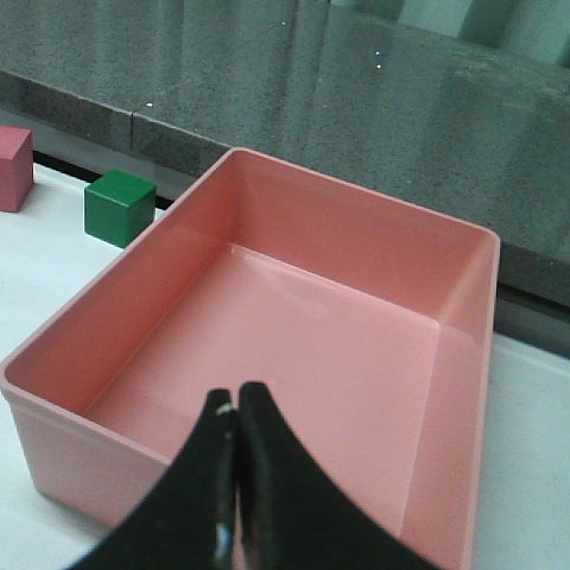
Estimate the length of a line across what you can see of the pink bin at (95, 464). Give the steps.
Actual size ≈ 25.7 cm
Opposite edges: (48, 321), (487, 377)
Size in pixels = √((487 - 48)² + (377 - 321)²) = 443 px
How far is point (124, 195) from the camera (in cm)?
53.6
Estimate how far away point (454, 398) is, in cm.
38.6
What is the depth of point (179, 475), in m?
0.081
